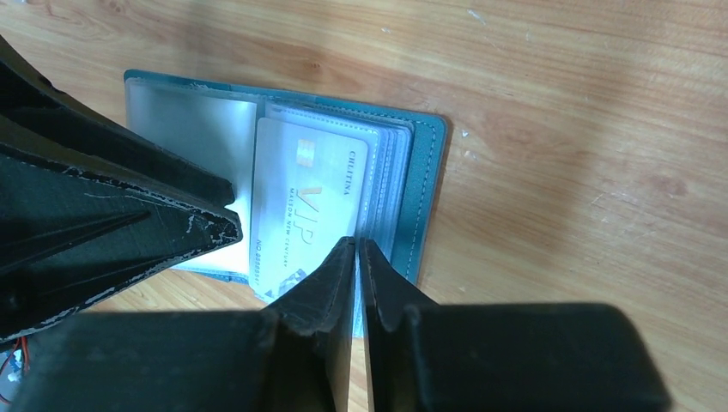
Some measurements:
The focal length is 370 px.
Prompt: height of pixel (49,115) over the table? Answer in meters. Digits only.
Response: 0.071

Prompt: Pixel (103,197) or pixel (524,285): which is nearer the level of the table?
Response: pixel (524,285)

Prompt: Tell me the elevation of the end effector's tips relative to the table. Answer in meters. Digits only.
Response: 0.018

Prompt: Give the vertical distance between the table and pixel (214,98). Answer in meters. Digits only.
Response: 0.018

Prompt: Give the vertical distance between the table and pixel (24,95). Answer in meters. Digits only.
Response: 0.076

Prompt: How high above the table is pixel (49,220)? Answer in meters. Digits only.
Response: 0.087

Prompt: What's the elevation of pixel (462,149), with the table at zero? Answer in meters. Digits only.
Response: 0.000

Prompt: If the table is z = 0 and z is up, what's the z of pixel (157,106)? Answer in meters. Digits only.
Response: 0.024

